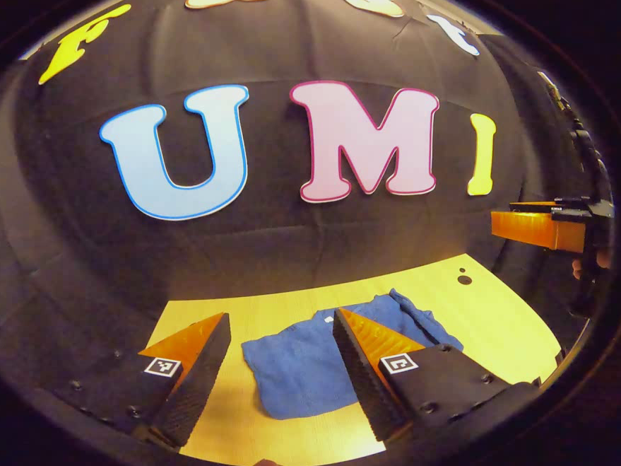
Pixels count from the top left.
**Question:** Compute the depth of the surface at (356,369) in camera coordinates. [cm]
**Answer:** About 8 cm.

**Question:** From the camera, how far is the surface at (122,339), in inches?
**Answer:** Depth: 20 in.

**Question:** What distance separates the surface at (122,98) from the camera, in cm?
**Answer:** I'd estimate 26 cm.

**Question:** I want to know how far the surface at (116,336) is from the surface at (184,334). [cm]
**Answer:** roughly 82 cm

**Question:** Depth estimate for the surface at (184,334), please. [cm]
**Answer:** Its depth is about 9 cm.

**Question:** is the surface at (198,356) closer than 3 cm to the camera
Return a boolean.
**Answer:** false

